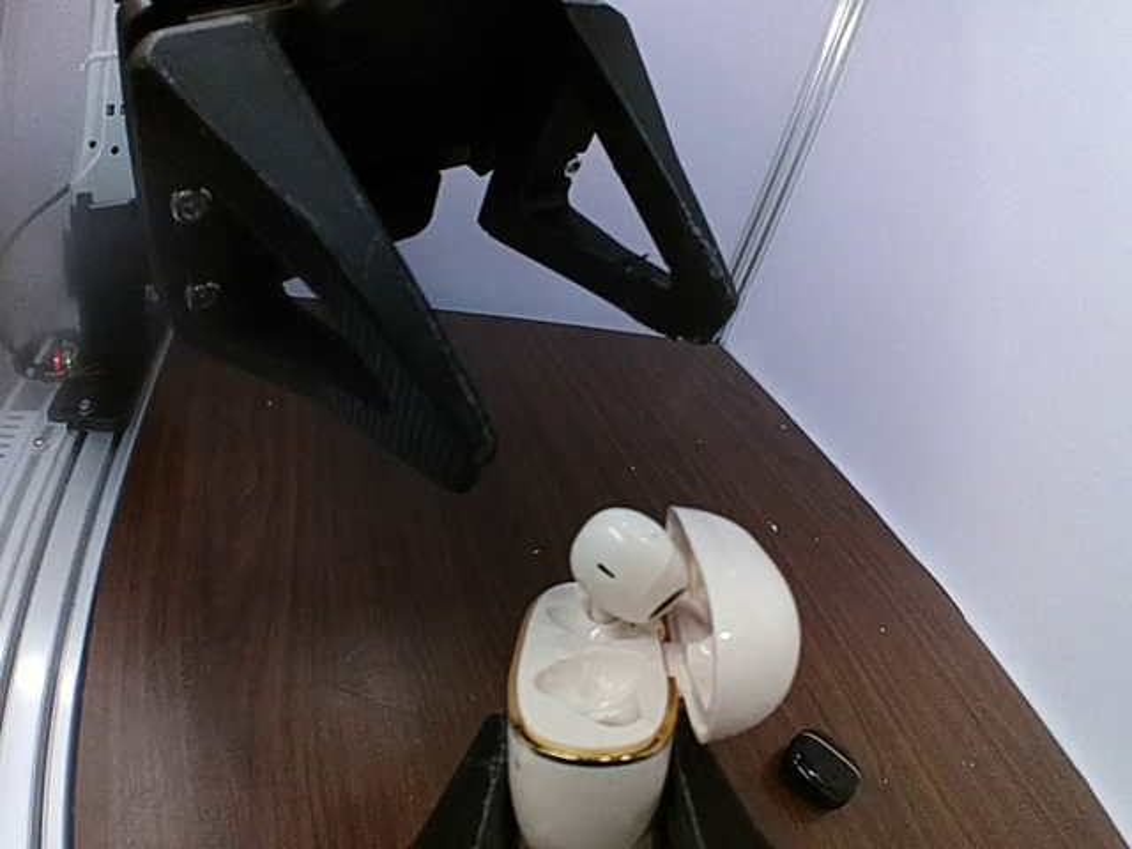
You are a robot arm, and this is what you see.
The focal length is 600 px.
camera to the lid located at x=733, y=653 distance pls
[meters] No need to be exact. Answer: 0.07 meters
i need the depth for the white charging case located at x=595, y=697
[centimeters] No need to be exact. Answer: 7 centimeters
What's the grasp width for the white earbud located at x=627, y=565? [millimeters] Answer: 15 millimeters
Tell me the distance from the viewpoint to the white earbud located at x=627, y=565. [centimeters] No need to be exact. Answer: 8 centimeters
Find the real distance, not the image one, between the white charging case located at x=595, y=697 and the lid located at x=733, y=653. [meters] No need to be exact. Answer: 0.02 meters
